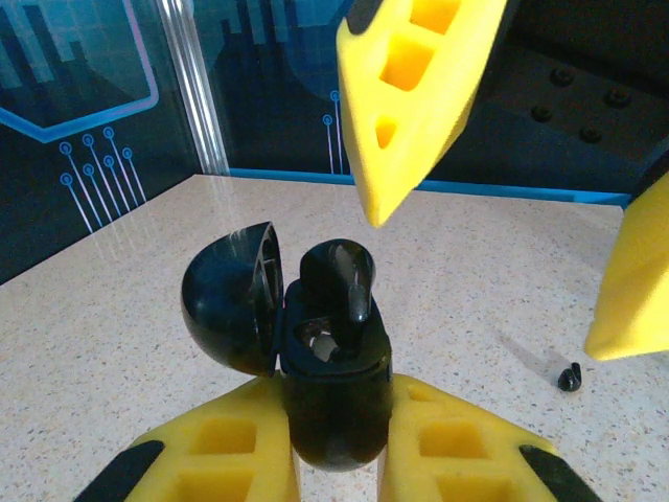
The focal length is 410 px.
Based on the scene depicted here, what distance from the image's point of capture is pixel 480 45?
0.084 meters

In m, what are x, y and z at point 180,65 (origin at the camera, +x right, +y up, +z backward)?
(-0.271, 0.326, -0.711)

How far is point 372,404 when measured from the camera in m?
0.066

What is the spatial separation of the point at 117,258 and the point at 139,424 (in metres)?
0.292

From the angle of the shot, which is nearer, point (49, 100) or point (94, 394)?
point (94, 394)

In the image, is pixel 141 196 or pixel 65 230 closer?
pixel 65 230

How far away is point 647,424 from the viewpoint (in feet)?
0.877

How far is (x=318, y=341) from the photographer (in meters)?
0.073

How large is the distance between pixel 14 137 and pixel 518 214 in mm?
649

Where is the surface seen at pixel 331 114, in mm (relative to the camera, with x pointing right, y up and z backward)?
(-4, 229, -685)

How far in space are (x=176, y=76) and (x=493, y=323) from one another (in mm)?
673

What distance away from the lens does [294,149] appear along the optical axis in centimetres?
75.0

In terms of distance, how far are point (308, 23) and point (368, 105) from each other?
633mm

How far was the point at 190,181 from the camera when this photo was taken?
0.762 metres

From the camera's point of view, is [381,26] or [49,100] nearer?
[381,26]

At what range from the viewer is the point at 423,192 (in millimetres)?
612

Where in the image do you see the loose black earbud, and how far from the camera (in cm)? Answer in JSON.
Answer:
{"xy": [570, 377], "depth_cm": 29.3}

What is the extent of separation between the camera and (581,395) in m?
0.291

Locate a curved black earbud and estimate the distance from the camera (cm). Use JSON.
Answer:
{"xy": [341, 280], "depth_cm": 8.0}

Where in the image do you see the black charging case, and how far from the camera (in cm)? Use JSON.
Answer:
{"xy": [332, 403], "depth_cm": 6.4}
